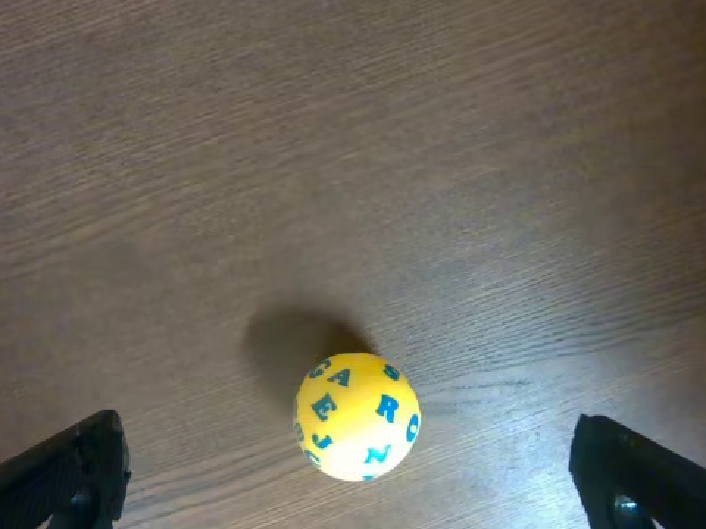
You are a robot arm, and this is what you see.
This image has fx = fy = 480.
Question: Depth of pixel (47, 454) from the viewer?
a: 7.2 cm
b: 1.2 cm
c: 2.2 cm
d: 4.0 cm
Answer: a: 7.2 cm

Question: Depth of pixel (639, 206) from the viewer?
a: 28.9 cm
b: 51.7 cm
c: 9.0 cm
d: 16.1 cm
Answer: a: 28.9 cm

Question: Depth of pixel (542, 365) from the viewer?
a: 124.4 cm
b: 29.9 cm
c: 60.9 cm
d: 253.8 cm
Answer: b: 29.9 cm

Question: Depth of pixel (163, 426) from the viewer?
a: 28.2 cm
b: 45.5 cm
c: 17.5 cm
d: 10.8 cm
Answer: a: 28.2 cm

Question: Depth of pixel (466, 100) from the viewer?
a: 12.9 cm
b: 26.9 cm
Answer: b: 26.9 cm

Question: Depth of pixel (502, 244) from the viewer?
a: 19.2 cm
b: 28.4 cm
Answer: b: 28.4 cm

Question: Pixel (611, 185) is how far from the camera?
a: 9.5 cm
b: 16.5 cm
c: 28.5 cm
Answer: c: 28.5 cm

